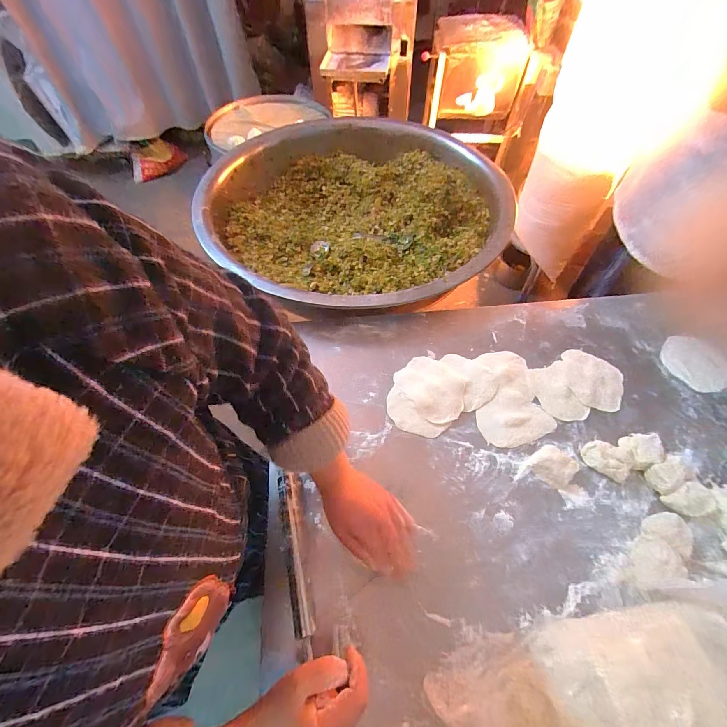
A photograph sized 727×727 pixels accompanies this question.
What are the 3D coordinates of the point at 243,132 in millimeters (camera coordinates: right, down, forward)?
(-565, -1089, 1534)

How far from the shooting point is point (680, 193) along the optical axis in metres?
0.690

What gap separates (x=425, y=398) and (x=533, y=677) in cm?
34.7

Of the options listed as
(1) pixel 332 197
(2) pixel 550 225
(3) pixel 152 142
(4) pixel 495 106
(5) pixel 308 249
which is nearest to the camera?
(5) pixel 308 249

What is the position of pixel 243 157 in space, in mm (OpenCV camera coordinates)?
(-295, -506, 799)

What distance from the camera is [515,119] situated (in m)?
1.914

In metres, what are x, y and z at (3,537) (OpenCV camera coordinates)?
(-0.097, 0.047, 0.088)

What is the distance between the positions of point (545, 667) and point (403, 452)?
277 mm

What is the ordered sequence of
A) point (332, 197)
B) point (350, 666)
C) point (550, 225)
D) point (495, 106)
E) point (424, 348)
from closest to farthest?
point (350, 666), point (424, 348), point (332, 197), point (550, 225), point (495, 106)

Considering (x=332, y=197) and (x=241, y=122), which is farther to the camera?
(x=241, y=122)

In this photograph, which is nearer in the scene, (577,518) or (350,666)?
(350,666)

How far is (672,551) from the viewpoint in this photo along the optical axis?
0.420 m

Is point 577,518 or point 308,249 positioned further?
point 308,249

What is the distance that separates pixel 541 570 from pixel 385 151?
3.687ft

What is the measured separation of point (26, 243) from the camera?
0.121 metres

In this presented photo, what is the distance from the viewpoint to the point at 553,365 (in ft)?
1.922

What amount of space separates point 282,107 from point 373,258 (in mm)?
1339

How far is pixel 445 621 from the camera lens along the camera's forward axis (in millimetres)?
396

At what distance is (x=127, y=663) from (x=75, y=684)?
3.1 cm

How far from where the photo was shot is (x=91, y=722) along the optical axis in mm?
153

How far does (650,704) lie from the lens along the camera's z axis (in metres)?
0.297

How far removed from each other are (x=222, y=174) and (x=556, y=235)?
1358mm

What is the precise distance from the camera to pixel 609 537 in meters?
0.447
